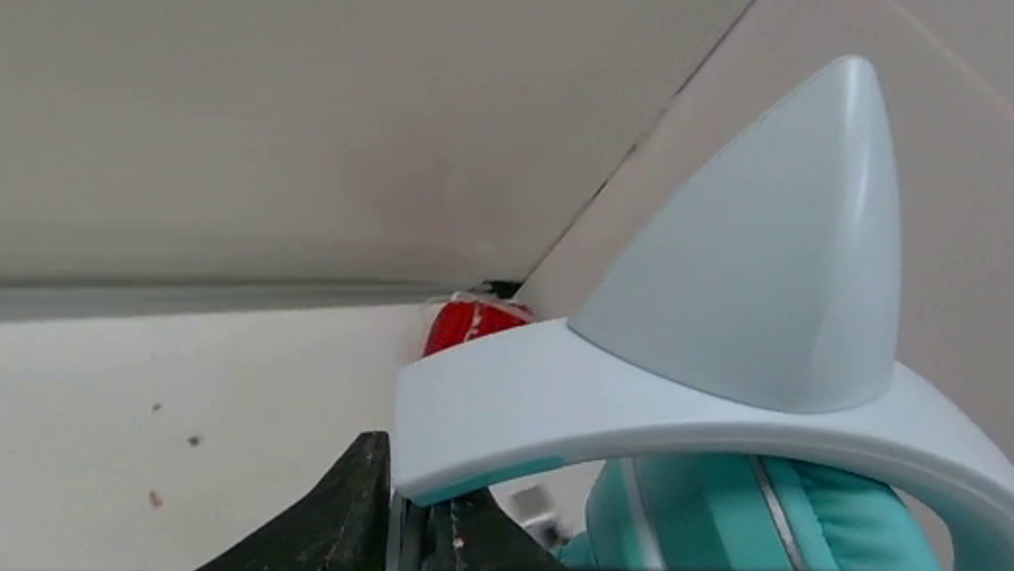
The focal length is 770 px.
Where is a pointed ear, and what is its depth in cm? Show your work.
Pixel: (756, 296)
Edge pixels: (697, 175), (895, 354)
Apparent size = √((895 - 697)² + (354 - 175)²) = 267 px
Actual size ≈ 3.8 cm
Depth = focal length · actual size / apparent size = 770 · 3.8 / 267 = 11.0 cm
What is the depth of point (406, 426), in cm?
11.7
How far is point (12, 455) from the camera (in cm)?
59.5
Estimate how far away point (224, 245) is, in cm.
77.6
